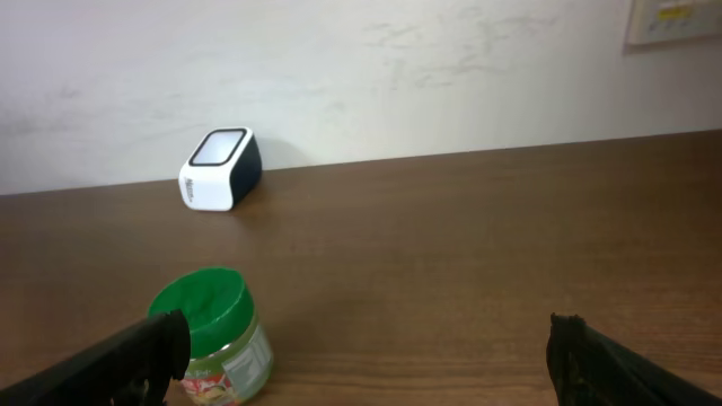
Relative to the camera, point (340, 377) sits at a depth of two hundred seventy-eight millimetres.
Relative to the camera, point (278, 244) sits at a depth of four hundred forty-eight millimetres.
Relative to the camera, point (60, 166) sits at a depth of six hundred eighty-seven millimetres.
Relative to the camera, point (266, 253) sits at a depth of four hundred thirty-four millimetres.
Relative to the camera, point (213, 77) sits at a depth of five hundred eighty-one millimetres.
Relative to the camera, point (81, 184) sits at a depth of seven hundred four millimetres.
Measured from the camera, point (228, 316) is two hundred thirty-six millimetres away.
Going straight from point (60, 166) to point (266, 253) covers five hundred thirty-eight millimetres.
